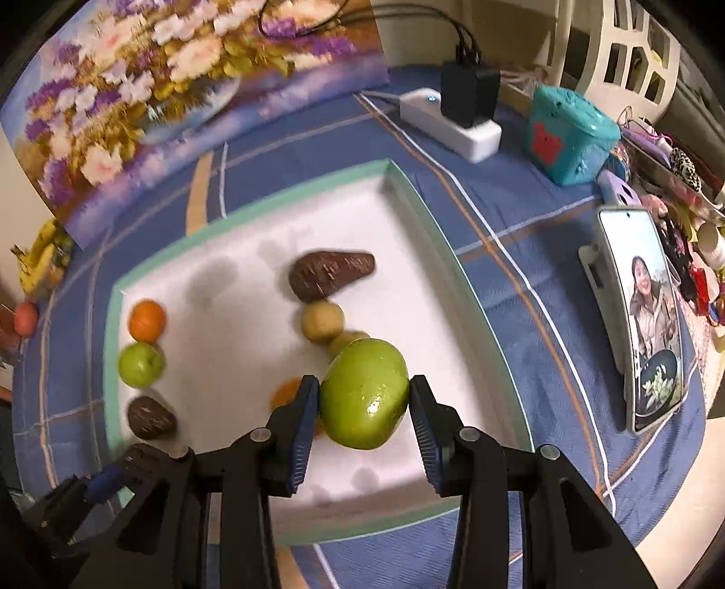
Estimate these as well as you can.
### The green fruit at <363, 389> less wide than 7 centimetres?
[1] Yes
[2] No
1

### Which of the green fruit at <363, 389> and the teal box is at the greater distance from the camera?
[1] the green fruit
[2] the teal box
2

